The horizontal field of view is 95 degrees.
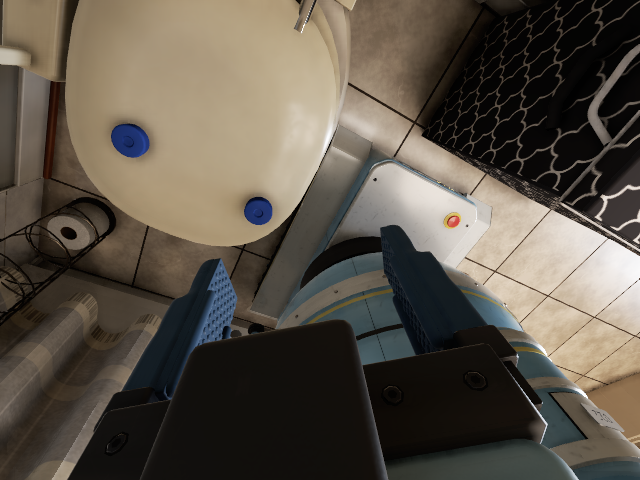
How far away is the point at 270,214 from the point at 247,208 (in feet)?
0.122

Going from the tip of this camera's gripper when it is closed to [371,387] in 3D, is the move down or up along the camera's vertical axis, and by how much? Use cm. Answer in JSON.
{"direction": "down", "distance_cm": 2.0}

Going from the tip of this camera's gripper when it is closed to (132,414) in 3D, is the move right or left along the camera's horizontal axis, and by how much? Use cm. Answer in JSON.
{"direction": "left", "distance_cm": 3.7}

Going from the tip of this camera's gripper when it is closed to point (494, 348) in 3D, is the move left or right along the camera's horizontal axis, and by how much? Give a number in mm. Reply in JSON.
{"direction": "right", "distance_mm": 54}

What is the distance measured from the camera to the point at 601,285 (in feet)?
3.992

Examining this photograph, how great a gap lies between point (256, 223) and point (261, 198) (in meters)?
0.042

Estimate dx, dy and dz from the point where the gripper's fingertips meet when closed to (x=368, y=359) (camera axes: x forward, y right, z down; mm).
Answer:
(243, 74, 151)

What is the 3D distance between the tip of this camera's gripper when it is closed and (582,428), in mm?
339

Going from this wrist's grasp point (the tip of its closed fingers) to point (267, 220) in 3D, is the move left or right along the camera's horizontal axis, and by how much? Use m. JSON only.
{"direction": "left", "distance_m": 0.078}

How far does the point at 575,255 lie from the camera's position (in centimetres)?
113.2

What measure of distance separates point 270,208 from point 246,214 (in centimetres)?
4.0

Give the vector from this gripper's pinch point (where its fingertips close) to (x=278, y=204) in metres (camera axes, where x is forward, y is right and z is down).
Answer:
(0.330, -0.061, -0.072)

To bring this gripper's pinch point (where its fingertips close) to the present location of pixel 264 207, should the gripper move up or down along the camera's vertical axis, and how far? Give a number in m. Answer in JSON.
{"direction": "up", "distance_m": 0.065}

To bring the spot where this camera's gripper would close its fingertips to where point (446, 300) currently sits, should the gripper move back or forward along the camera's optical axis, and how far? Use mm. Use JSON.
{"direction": "back", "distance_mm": 62}

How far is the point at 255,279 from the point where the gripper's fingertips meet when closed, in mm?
956

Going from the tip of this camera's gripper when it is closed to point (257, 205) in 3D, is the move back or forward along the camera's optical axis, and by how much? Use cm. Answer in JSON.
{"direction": "forward", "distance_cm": 30.8}

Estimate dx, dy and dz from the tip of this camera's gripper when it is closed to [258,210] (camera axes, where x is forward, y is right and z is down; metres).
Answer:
(0.315, -0.091, -0.061)

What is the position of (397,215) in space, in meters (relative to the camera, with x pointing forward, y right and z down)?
(0.764, 0.202, -0.064)

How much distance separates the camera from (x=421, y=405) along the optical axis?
6.0cm

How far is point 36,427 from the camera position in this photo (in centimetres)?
60.9
